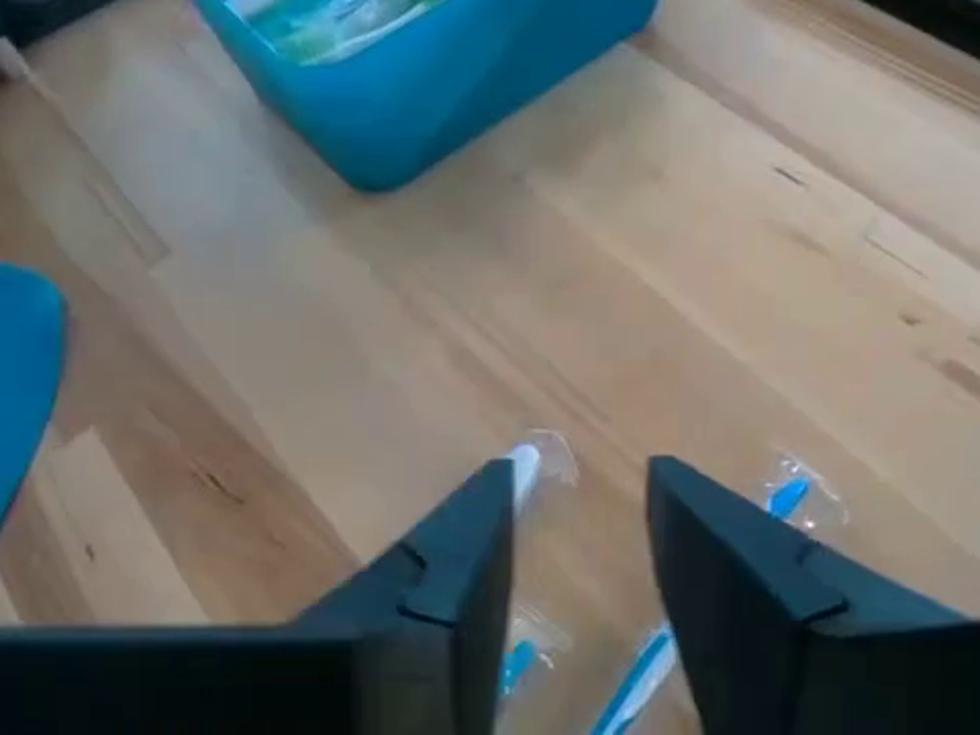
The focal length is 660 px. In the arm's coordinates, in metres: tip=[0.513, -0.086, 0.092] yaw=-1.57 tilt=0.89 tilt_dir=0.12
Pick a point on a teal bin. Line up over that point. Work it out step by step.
Teal bin: at (384, 109)
Where the gripper would land: (609, 592)
Error right in the image ≈ -0.069 m
Error up in the image ≈ 0.155 m
Image right, in the arm's axes = (cos(yaw), sin(yaw)) = (cos(-1.57), sin(-1.57)) = (0.001, -1.000)
Image up, in the arm's axes = (-sin(yaw), cos(yaw)) = (1.000, 0.001)
Move = error right × image right + error up × image up = -0.069 × (0.001, -1.000) + 0.155 × (1.000, 0.001) = (0.155, 0.069) m
Goal = tip + move = (0.513, -0.086) + (0.155, 0.069) = (0.668, -0.017) m
Length of the move = √(0.155² + 0.069²) = 0.170 m
Lined up already (within 0.02 m)? 0.170 ≥ 0.02, so no
